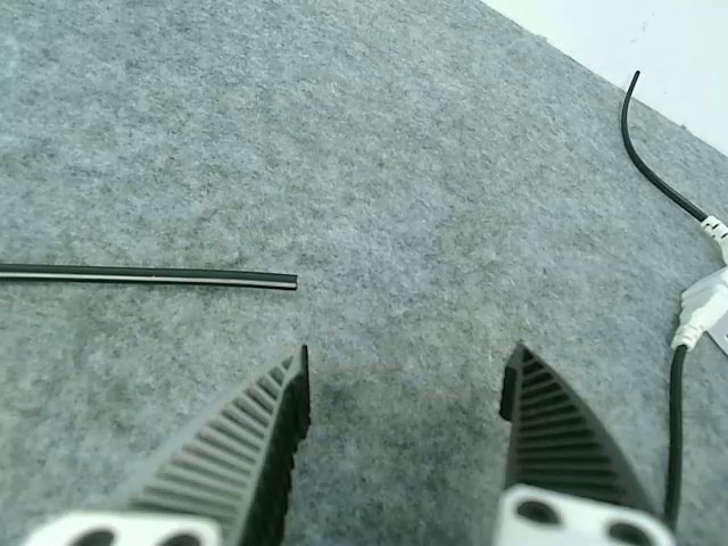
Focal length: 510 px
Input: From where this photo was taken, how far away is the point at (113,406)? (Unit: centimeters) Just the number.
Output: 15.1
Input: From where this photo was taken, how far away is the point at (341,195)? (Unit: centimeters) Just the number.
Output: 22.6
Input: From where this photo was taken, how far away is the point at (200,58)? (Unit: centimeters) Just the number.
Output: 23.5
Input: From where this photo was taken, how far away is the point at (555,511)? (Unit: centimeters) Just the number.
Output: 7.3
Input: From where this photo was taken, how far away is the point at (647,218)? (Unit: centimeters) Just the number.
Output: 31.2
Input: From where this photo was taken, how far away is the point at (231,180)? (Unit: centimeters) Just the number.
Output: 20.7
